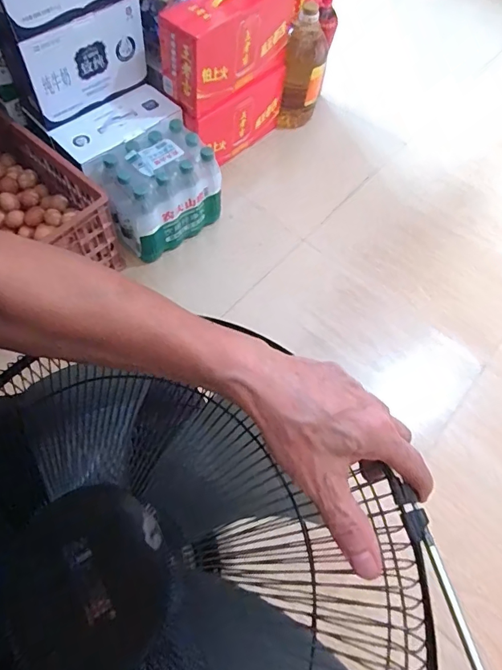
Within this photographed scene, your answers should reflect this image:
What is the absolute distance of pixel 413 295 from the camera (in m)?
1.120

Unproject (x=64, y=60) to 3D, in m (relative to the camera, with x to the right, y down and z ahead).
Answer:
(-0.414, -0.608, 0.887)

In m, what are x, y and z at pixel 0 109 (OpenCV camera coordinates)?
(-0.603, -0.540, 0.962)

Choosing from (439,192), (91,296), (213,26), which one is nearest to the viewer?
(91,296)

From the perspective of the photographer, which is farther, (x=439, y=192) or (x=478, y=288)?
(x=439, y=192)

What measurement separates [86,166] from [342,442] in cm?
90.4

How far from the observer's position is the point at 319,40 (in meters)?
1.147

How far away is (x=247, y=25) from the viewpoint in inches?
38.08

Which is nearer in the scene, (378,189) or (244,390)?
(244,390)

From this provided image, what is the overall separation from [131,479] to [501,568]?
0.813 metres

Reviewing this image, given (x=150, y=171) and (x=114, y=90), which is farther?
(x=114, y=90)

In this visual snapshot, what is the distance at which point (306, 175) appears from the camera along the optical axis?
1224 mm

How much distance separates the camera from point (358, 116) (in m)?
1.351

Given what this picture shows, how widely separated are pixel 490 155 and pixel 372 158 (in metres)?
0.383

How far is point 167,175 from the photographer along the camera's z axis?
91.3 centimetres

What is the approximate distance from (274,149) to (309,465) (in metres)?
1.157

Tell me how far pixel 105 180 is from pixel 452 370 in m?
0.885

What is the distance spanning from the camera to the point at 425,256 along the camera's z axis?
1.161m

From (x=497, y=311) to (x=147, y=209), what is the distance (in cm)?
83.8

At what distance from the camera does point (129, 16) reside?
0.916m

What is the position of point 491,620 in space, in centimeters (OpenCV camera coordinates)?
(40.5, 48.0, 87.8)

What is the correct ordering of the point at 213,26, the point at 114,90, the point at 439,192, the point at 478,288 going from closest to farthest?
the point at 213,26 < the point at 114,90 < the point at 478,288 < the point at 439,192

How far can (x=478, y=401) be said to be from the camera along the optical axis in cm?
100.9
